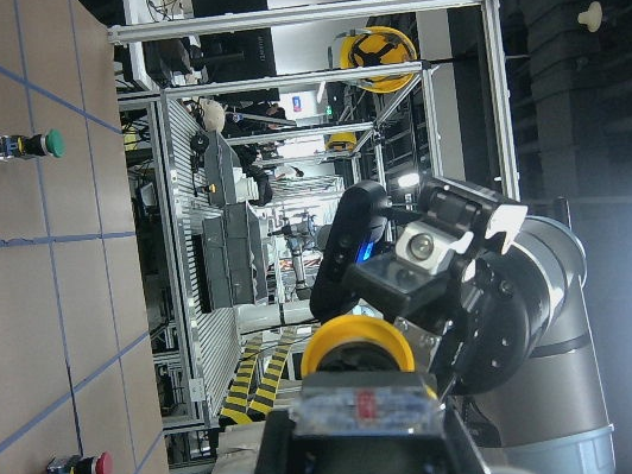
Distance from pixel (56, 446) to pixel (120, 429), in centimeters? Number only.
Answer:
27.9
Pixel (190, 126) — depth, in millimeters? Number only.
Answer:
2439
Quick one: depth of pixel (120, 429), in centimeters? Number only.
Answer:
105.3
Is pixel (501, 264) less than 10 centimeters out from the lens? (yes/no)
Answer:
no
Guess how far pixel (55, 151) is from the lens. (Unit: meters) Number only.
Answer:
0.733
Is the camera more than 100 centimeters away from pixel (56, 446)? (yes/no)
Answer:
no
